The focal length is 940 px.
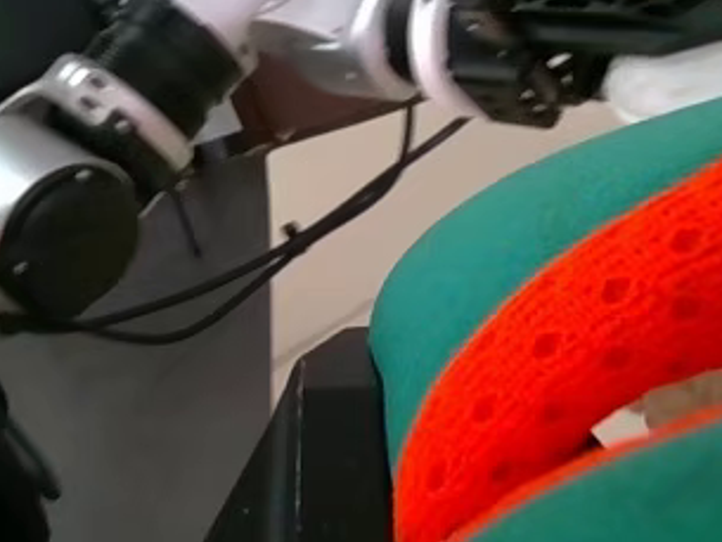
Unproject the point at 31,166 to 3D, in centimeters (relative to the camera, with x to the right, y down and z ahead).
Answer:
(-12.4, -3.9, 34.6)

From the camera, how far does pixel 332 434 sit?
7.2cm

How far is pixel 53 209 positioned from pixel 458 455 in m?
0.310

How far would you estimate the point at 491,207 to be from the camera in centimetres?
8.3

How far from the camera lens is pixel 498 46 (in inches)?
13.64

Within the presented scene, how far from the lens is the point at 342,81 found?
413 millimetres

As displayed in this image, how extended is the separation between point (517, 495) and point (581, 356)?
0.010 metres

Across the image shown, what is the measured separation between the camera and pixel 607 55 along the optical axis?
33.4cm

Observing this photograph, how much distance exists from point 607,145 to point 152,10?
1.078 feet

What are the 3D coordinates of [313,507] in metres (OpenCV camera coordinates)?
(-0.003, 0.017, 0.067)

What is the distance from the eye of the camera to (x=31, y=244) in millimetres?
346

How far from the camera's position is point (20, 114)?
0.362m

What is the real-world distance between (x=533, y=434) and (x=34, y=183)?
31.3 centimetres

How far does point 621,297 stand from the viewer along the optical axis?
0.062 m

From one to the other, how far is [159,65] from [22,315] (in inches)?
4.51

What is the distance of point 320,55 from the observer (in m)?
0.400

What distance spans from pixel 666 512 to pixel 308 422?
29 mm

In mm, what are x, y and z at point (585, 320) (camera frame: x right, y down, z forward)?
(15, 3, 62)
